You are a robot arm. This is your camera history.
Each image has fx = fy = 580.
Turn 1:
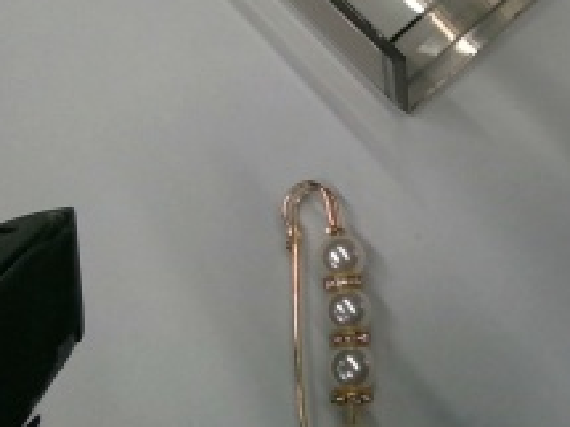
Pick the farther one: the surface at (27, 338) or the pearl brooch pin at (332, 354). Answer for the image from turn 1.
pearl brooch pin at (332, 354)
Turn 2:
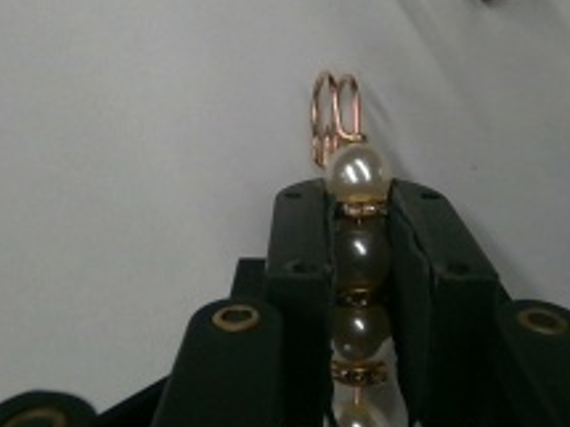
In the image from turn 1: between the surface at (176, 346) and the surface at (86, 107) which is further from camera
surface at (86, 107)
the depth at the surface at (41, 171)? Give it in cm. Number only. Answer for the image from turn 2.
11.7
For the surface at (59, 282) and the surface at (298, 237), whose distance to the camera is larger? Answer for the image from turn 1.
surface at (298, 237)
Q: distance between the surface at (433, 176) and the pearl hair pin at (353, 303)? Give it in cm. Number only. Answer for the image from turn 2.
3.6
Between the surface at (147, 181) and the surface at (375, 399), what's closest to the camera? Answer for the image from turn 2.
surface at (375, 399)
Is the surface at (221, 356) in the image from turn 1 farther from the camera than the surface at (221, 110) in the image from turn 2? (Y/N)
Y
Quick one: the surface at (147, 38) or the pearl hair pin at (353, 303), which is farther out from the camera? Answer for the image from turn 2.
surface at (147, 38)
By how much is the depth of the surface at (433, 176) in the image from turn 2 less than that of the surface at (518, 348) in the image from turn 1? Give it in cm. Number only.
2.3
